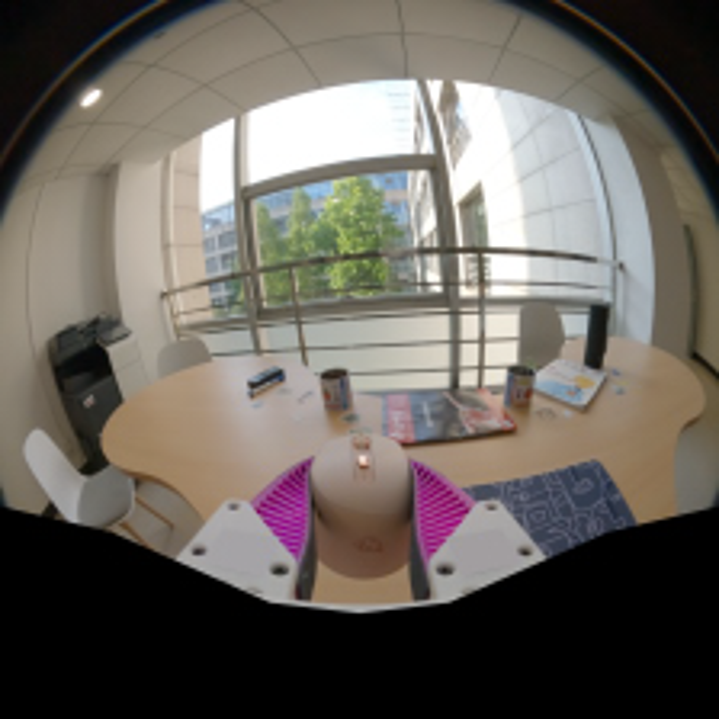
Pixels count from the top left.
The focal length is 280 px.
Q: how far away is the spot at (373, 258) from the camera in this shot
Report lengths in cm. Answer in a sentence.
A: The range from the camera to the spot at (373, 258) is 183.7 cm.
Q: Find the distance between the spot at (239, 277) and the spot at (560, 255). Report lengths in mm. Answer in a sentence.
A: From the spot at (239, 277) to the spot at (560, 255) it is 2480 mm.
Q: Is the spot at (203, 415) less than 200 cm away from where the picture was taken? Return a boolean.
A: True
